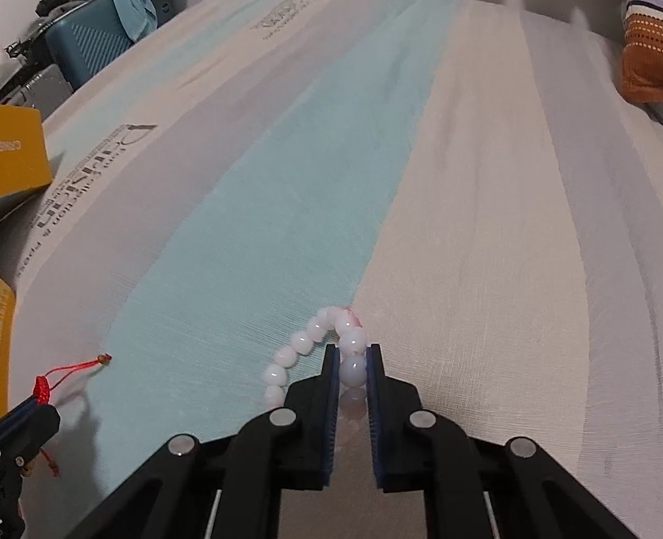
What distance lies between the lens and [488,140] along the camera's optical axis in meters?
0.272

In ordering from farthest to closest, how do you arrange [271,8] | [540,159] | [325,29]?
[271,8]
[325,29]
[540,159]

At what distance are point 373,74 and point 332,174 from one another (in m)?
0.210

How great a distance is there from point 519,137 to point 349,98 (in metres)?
0.188

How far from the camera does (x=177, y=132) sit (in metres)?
0.331

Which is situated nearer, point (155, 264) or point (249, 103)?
point (155, 264)

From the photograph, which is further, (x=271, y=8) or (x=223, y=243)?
(x=271, y=8)

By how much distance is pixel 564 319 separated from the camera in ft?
0.533

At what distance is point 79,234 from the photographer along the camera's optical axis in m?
0.250

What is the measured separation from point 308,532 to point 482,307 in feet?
0.506

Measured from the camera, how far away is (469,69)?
0.366 m

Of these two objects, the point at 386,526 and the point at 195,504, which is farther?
the point at 386,526

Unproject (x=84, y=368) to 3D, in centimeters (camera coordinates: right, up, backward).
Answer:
(-17.1, -6.6, -16.8)

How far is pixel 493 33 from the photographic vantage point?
44.6 cm

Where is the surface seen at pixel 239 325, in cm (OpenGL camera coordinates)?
(-5.3, -3.2, -18.1)

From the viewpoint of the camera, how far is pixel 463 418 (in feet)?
0.460

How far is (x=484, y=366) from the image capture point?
0.506ft

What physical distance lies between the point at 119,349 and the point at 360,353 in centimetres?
16.2

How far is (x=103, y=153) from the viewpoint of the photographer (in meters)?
0.340

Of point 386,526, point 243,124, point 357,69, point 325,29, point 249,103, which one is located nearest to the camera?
point 386,526

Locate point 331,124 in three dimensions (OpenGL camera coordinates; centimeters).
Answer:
(-0.1, 14.1, -29.6)

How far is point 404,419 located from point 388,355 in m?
0.091
